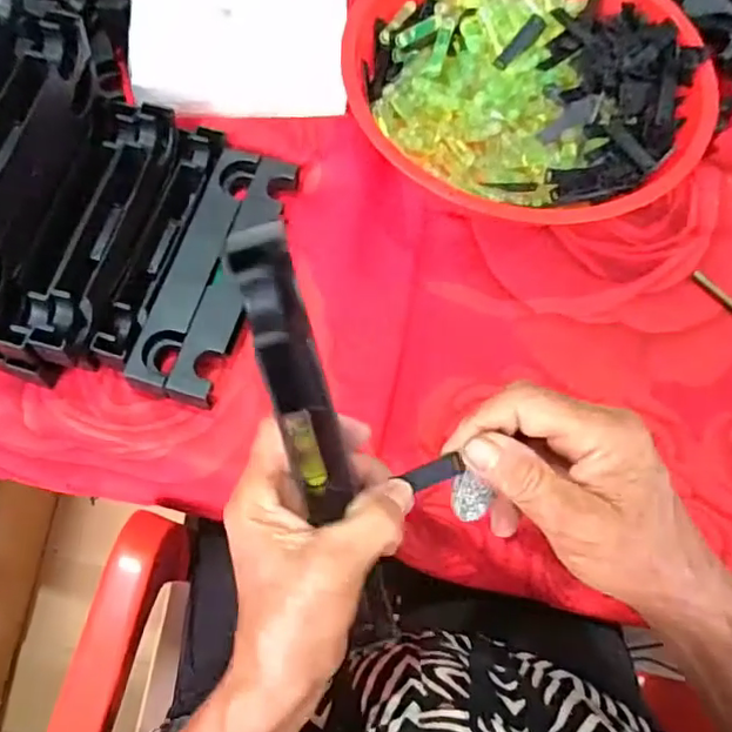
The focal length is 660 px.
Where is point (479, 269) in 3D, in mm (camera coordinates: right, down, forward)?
(79, -68, 499)

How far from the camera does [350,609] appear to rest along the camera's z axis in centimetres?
26.0

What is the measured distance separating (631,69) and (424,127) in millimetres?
143

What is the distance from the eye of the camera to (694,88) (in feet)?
1.643

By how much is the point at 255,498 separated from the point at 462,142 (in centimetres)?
35.6

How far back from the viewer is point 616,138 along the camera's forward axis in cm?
48.6

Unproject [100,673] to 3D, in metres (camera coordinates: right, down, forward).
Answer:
(-0.168, 0.194, 0.391)

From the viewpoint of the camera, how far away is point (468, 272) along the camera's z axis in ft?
1.635

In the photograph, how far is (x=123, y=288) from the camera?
44.3cm

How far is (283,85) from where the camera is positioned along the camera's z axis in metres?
0.518

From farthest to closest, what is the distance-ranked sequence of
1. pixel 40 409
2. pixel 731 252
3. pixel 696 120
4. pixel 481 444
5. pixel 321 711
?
1. pixel 731 252
2. pixel 696 120
3. pixel 40 409
4. pixel 321 711
5. pixel 481 444

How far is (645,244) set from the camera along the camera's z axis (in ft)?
1.734

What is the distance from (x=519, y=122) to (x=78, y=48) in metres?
0.318

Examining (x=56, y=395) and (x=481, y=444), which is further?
(x=56, y=395)

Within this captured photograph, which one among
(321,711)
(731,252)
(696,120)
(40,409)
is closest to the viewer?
(321,711)

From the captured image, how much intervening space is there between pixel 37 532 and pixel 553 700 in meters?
0.726

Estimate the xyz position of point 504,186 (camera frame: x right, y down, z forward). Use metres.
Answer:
(0.094, -0.126, 0.495)

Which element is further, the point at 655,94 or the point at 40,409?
the point at 655,94

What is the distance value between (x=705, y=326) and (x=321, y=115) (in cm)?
32.3

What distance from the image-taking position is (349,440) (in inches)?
11.49

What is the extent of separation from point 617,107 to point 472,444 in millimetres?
325

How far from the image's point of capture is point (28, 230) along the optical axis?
40.3 centimetres

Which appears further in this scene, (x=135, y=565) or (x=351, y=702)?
(x=135, y=565)
